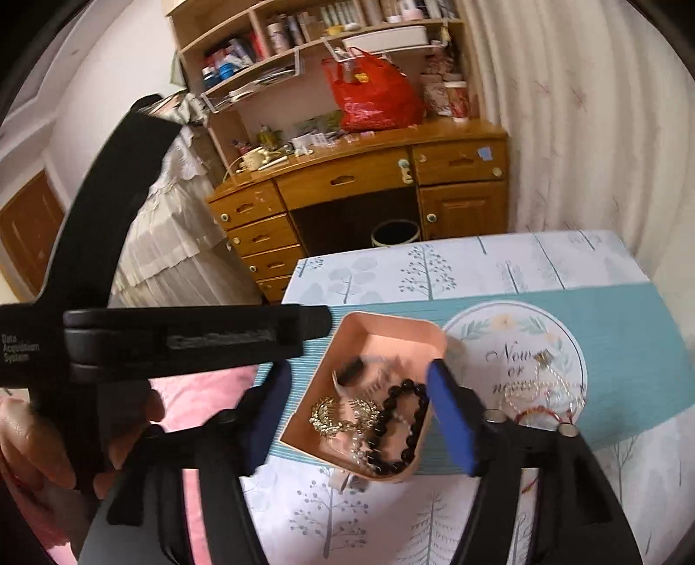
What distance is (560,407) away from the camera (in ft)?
0.716

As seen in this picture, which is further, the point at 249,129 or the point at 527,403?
the point at 249,129

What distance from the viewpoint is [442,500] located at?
198mm

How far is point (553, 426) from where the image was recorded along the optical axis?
0.208 m

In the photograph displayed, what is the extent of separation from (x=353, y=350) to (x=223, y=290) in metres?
1.081

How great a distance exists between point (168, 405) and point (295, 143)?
42.94 inches

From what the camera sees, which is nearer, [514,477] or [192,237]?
[514,477]

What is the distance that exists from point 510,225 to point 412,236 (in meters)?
0.486

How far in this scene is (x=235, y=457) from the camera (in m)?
0.063

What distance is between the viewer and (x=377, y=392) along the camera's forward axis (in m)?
0.296

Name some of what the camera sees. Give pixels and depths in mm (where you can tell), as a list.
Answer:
- black bead bracelet [399, 423]
- thin chain [543, 382]
- red bracelet [543, 415]
- pink tray [391, 332]: 341 mm

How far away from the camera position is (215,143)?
970 mm

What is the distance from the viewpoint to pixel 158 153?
67 millimetres

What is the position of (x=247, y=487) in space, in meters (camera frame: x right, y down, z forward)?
(-0.137, 0.233, 0.246)

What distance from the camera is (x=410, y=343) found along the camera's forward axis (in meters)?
0.334

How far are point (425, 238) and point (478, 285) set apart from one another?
2.307 feet

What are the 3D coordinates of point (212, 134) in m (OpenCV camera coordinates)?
(-0.688, -0.765, 0.935)

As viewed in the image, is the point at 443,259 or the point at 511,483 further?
the point at 443,259
